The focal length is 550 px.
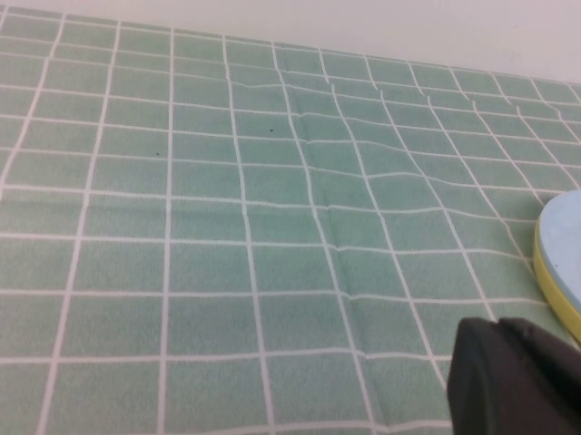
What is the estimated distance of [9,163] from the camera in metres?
0.348

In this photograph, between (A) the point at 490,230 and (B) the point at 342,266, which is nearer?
(B) the point at 342,266

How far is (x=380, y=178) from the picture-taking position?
16.08 inches

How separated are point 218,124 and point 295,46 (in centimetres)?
17.0

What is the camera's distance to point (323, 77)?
1.671 ft

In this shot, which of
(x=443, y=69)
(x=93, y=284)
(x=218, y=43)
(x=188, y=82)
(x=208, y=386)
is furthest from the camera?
(x=443, y=69)

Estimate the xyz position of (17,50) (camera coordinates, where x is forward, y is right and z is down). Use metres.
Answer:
(0.446, -0.220, -0.138)

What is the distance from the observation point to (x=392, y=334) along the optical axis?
299 mm

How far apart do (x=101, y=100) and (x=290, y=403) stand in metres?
0.278

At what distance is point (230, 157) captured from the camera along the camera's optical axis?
0.390m

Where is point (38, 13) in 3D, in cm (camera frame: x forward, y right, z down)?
(50.0, -22.8, -18.8)

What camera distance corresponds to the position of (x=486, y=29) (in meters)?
0.567

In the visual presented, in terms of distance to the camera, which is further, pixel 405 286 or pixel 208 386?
pixel 405 286

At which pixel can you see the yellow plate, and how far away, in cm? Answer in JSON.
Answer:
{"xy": [556, 288], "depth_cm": 33.5}

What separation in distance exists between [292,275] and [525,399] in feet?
0.779

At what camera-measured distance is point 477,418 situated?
0.322 ft

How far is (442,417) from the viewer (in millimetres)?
269

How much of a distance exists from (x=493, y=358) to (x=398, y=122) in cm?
40.3
